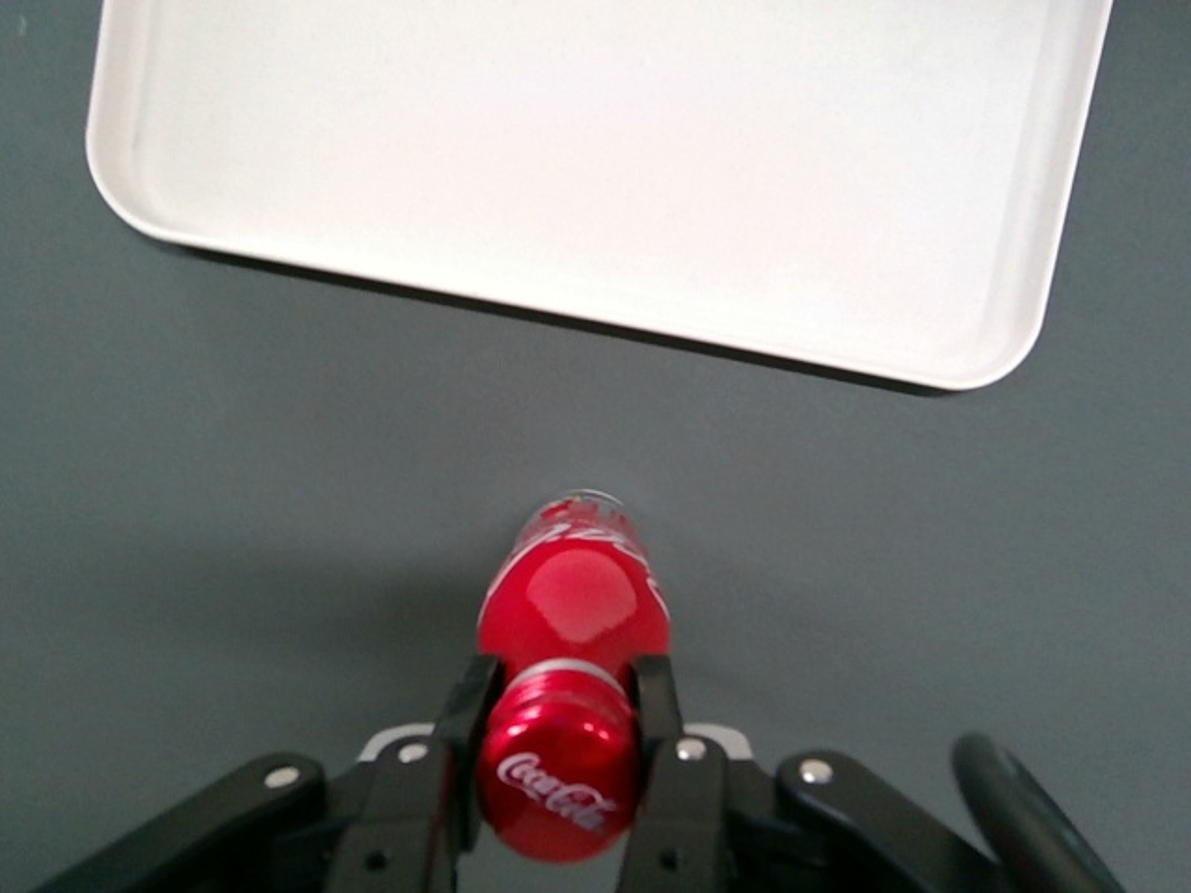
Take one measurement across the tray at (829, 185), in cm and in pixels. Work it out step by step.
Physical size: about 38.0 cm
Edges: (103, 194), (1067, 194)
Apparent size = 1067 - 103 = 964 px
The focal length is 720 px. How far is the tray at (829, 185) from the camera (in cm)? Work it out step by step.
Depth = focal length * physical size / apparent size = 720 * 38.0 / 964 = 28.4 cm
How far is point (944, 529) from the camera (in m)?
0.300
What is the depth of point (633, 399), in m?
0.291
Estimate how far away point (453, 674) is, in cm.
29.5
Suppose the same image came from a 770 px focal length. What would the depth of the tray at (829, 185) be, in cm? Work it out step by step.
Depth = focal length * physical size / apparent size = 770 * 38.0 / 964 = 30.4 cm
